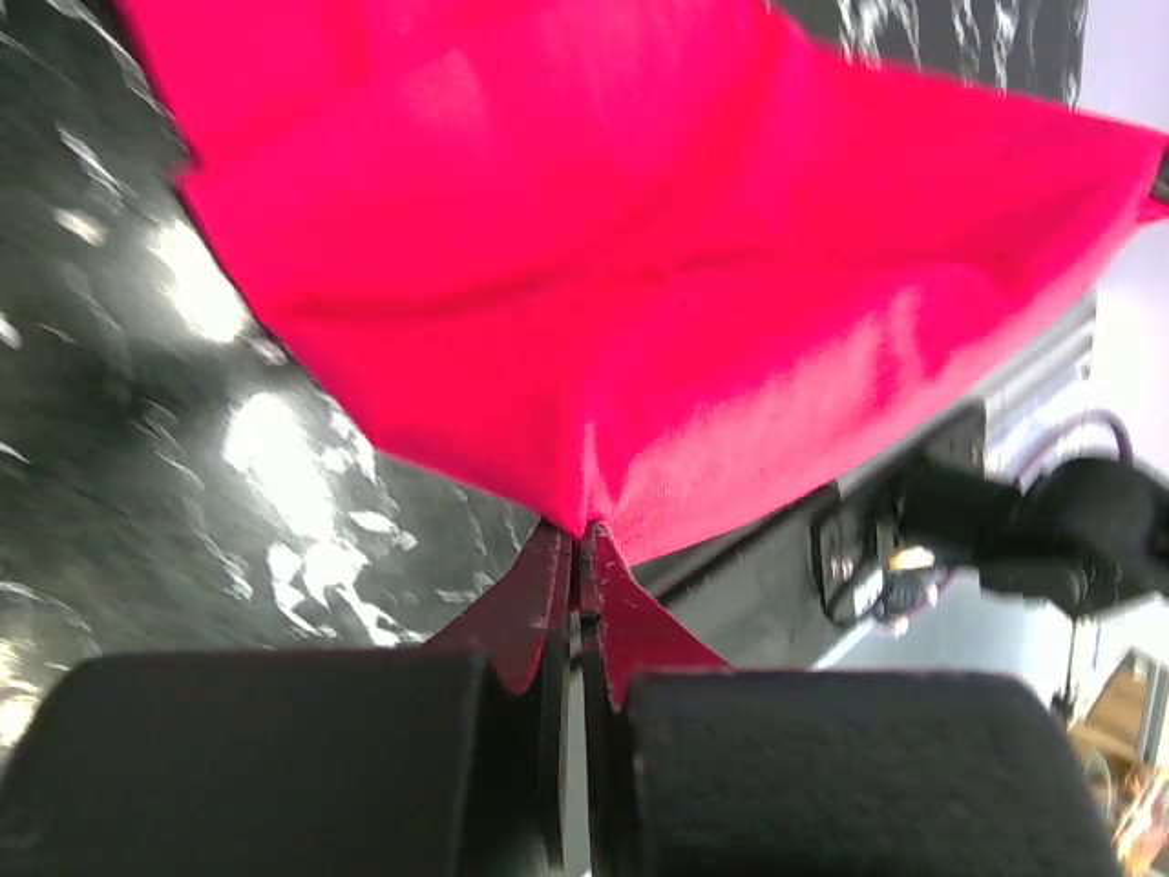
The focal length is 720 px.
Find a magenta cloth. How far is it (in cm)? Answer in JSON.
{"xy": [640, 265], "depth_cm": 24.9}
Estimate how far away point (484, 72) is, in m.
0.23
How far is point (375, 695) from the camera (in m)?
0.03
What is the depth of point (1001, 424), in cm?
56.5
